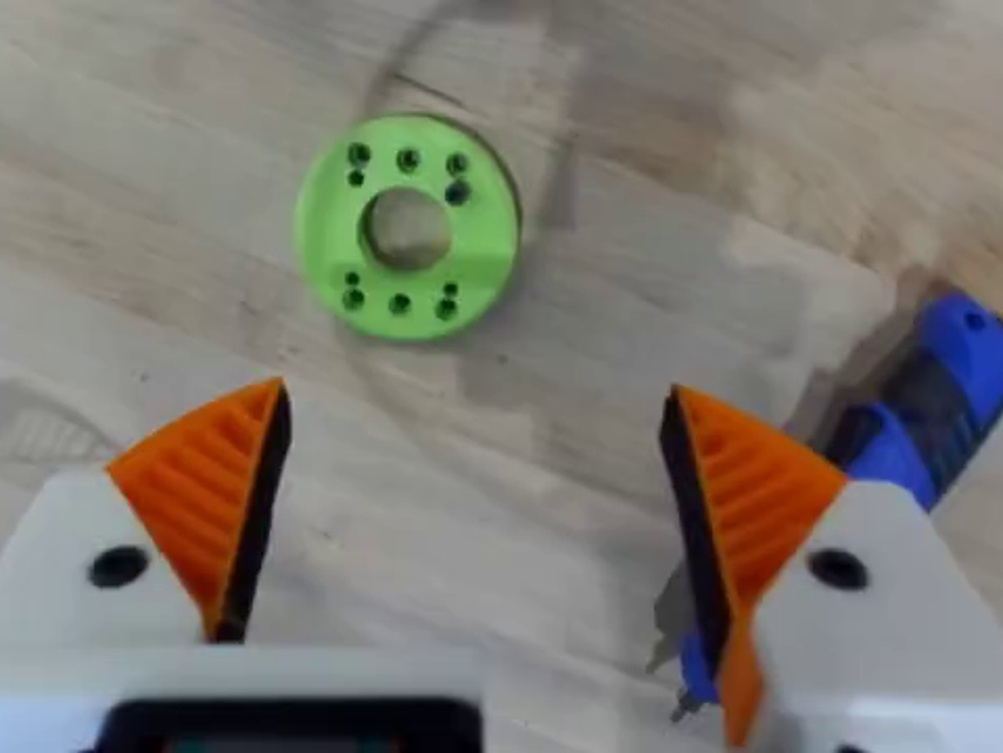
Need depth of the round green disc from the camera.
It's about 293 millimeters away.

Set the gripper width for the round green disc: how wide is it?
Around 89 millimeters across.

